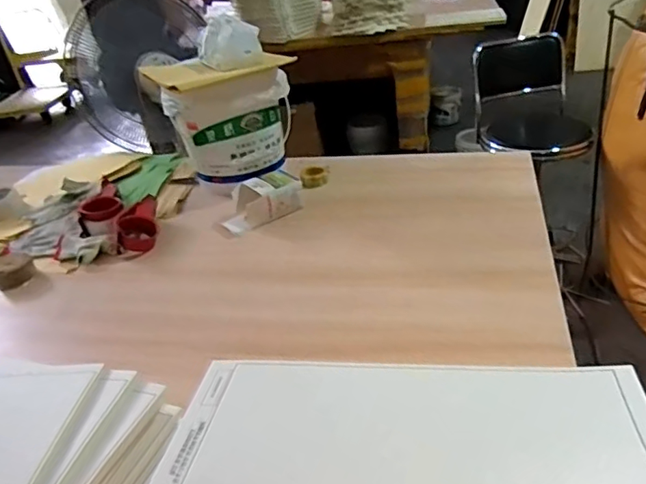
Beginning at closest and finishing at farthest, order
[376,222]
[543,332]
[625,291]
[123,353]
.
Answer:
[543,332] < [123,353] < [376,222] < [625,291]

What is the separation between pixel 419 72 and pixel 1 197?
196.3 cm

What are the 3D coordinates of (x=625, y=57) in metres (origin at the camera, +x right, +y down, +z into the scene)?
(0.844, -0.505, 1.468)

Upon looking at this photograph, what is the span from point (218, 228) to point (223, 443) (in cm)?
62.2

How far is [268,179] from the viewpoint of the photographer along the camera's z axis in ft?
3.645

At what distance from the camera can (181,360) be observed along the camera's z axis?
0.821 meters

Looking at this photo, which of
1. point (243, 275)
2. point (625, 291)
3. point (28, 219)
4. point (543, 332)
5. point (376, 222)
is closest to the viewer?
point (543, 332)

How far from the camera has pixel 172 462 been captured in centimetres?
40.5

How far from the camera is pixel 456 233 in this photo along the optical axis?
3.260 ft

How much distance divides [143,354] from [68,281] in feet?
0.929

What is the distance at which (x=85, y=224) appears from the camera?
112.7 centimetres

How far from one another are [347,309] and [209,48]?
0.626m

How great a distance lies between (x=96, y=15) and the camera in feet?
6.000

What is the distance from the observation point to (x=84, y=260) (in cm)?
105.2

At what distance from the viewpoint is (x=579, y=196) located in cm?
223.5

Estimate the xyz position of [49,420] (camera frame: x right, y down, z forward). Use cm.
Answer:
(-36.2, 24.0, 69.2)

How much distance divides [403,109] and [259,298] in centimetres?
204.3

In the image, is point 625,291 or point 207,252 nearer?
point 207,252

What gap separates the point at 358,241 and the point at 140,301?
41.9 cm

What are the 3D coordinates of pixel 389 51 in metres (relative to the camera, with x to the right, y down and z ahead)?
(0.318, -0.883, 2.556)

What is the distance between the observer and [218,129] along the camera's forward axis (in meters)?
1.143

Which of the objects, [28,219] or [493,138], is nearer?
[28,219]

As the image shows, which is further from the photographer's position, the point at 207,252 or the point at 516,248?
the point at 207,252
